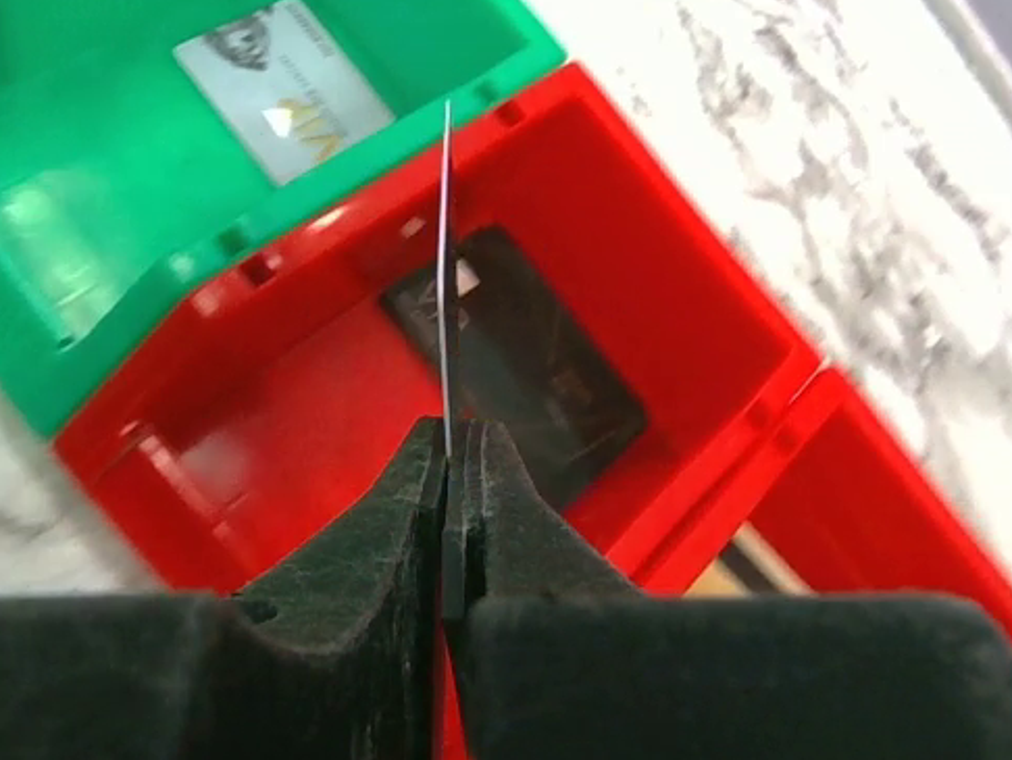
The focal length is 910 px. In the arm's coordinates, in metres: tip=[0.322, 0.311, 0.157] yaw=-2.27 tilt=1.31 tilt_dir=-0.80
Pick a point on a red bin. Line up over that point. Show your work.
Red bin: at (652, 267)
Going straight down, the gripper lands at: (295, 564)
Error right in the image ≈ 0.093 m
Error up in the image ≈ 0.088 m
Image right, in the arm's axes = (cos(yaw), sin(yaw)) = (cos(-2.27), sin(-2.27)) = (-0.644, -0.765)
Image up, in the arm's axes = (-sin(yaw), cos(yaw)) = (0.765, -0.644)
Move = error right · image right + error up · image up = 0.093 · (-0.644, -0.765) + 0.088 · (0.765, -0.644) = (0.007, -0.128) m
Target = tip + move = (0.322, 0.311) + (0.007, -0.128) = (0.329, 0.183) m
Length of the move = √(0.007² + (-0.128)²) = 0.128 m
Lined up already (within 0.02 m)? 0.128 ≥ 0.02, so no
